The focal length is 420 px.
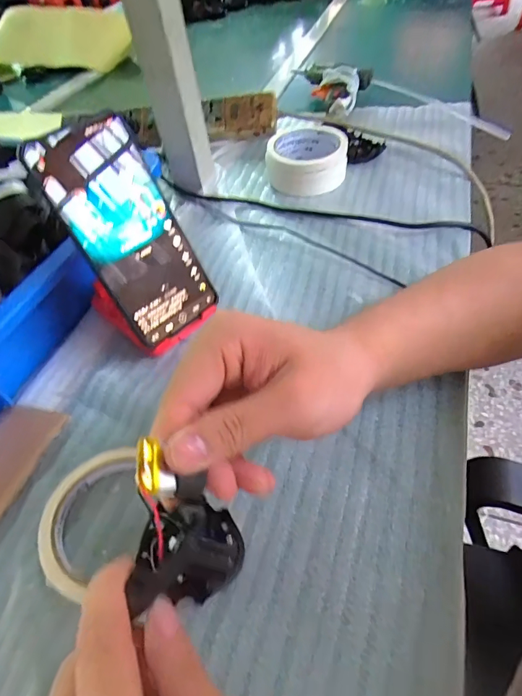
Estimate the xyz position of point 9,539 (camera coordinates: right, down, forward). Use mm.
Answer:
(-160, 122, 267)

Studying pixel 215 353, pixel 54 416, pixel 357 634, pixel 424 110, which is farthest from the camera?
pixel 424 110

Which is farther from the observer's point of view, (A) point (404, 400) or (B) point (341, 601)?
(A) point (404, 400)

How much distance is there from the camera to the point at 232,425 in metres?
0.168

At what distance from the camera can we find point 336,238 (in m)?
0.433

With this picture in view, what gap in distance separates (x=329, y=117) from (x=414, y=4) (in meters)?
0.805

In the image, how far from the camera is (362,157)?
0.540 m

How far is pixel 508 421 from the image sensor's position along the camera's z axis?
1.114 meters

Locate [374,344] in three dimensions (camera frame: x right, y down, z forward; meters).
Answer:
(0.060, -0.002, 0.222)

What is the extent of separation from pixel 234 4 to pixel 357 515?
165.2 cm

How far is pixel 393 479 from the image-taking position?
0.908 feet

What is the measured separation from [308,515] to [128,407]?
0.160 meters

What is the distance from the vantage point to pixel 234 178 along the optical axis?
546 millimetres

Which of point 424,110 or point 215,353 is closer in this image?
point 215,353

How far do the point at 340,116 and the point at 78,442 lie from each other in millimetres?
577

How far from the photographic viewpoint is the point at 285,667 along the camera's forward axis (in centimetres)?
21.8

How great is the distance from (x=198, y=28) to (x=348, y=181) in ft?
3.359

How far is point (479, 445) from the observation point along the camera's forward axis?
42.77 inches

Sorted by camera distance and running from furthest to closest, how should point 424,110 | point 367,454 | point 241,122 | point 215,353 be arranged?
point 424,110, point 241,122, point 367,454, point 215,353

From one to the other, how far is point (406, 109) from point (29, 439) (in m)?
0.685

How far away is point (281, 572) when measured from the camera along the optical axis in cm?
24.8

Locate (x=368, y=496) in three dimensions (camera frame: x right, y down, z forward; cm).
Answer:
(7.0, 9.6, 27.1)

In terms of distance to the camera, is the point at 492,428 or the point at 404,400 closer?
the point at 404,400
